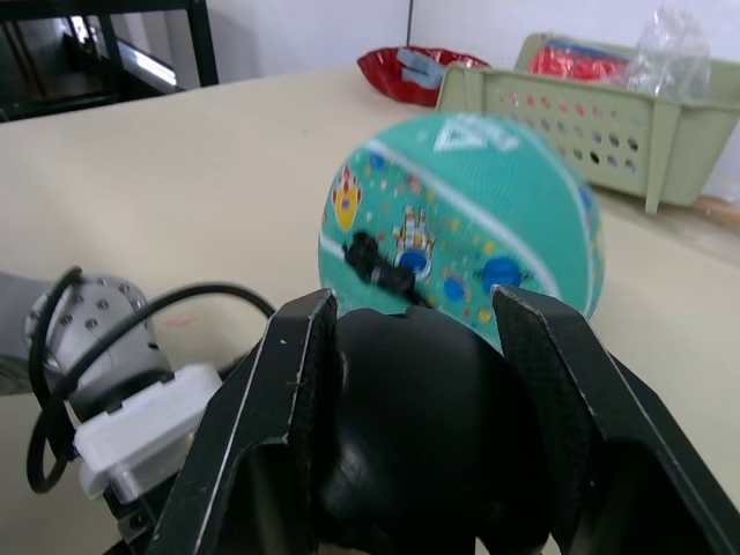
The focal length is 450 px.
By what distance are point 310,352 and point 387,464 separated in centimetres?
2.0

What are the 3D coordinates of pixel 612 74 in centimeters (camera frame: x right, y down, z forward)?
(29.5, -24.9, 54.6)

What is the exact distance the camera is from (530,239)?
0.681 ft

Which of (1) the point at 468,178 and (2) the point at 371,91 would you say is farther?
(2) the point at 371,91

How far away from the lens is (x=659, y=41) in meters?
0.469

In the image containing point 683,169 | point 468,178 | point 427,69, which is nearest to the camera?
point 468,178

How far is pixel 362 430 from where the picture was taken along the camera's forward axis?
0.066m

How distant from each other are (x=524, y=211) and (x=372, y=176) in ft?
0.256

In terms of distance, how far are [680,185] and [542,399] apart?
0.465 metres

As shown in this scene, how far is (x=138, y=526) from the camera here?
0.590ft

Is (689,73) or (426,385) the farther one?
(689,73)

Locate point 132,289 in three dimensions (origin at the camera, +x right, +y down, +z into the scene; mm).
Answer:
(-132, 7, 248)

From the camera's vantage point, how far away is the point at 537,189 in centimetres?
21.4

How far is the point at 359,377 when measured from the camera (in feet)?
0.237

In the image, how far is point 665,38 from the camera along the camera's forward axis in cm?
46.7

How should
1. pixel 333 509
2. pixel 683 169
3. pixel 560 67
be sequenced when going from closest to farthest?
pixel 333 509 < pixel 683 169 < pixel 560 67

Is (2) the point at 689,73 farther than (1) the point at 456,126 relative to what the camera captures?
Yes

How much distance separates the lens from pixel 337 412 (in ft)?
0.225

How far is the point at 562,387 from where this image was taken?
0.209ft

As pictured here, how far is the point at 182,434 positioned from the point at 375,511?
12.8cm

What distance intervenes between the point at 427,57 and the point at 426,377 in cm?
79.6

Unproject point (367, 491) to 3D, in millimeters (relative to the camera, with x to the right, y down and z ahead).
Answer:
(-1, 30, 62)
